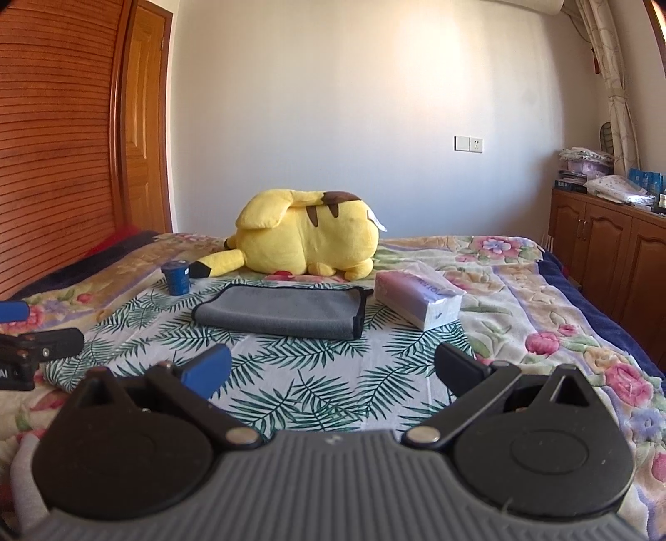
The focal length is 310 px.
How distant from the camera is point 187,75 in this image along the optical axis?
159.5cm

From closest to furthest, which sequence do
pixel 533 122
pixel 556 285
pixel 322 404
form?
pixel 322 404, pixel 556 285, pixel 533 122

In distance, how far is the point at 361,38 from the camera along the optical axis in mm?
1403

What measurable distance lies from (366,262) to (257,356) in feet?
1.437

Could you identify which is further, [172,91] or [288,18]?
[172,91]

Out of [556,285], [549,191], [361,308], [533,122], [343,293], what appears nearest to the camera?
[361,308]

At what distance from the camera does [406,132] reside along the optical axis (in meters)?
1.572

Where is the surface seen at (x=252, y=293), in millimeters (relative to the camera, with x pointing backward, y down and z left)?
(-618, 42, 170)

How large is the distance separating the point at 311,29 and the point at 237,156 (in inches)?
36.79

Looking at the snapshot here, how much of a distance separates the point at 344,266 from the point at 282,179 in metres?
1.174

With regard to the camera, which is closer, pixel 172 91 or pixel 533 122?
pixel 533 122

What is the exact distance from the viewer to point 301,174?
5.734 feet

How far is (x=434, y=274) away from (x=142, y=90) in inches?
78.51

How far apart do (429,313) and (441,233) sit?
1.372m

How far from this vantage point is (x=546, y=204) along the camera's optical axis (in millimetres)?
1538

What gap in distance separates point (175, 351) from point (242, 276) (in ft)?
1.160

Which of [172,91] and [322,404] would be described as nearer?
[322,404]

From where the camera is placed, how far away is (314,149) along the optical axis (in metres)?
1.682

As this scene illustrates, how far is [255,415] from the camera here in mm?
313

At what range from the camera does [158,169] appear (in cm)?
172.3

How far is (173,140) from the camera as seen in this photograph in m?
1.769

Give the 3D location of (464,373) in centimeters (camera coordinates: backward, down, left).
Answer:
(-9.9, 3.6, -4.6)

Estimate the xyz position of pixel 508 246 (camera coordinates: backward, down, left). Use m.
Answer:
(-0.926, -0.090, -0.589)
